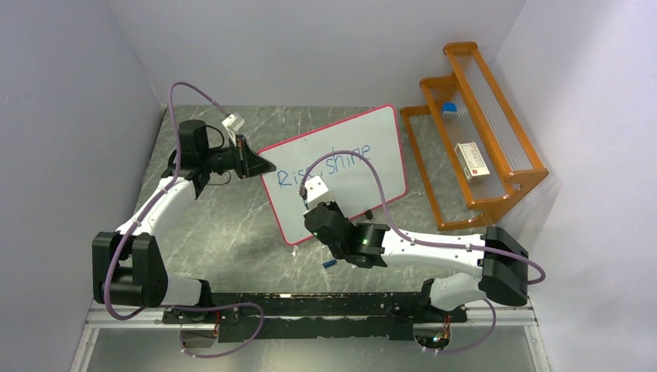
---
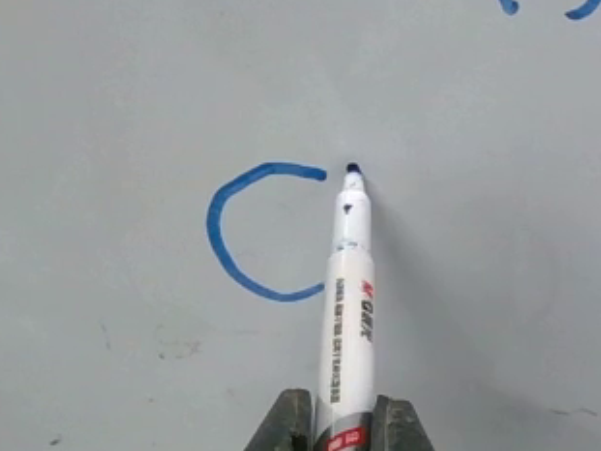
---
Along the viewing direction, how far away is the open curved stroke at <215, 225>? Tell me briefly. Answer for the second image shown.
Depth: 203 millimetres.
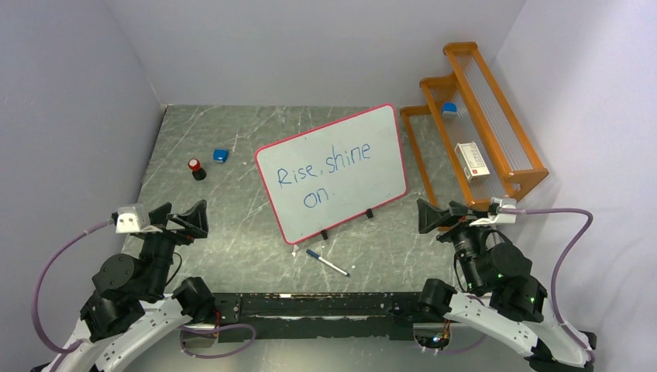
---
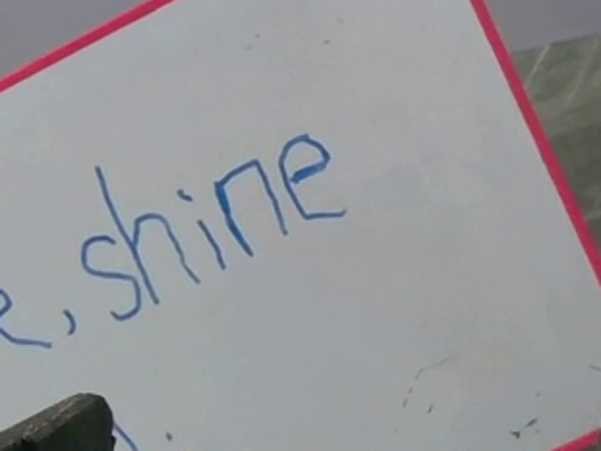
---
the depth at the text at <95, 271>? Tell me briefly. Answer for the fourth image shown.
441 millimetres.
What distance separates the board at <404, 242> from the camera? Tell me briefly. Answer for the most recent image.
Roughly 422 millimetres.
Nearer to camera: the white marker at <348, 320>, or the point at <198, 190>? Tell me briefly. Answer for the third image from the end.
The white marker at <348, 320>.
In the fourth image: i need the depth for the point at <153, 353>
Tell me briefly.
I'd say 439 millimetres.
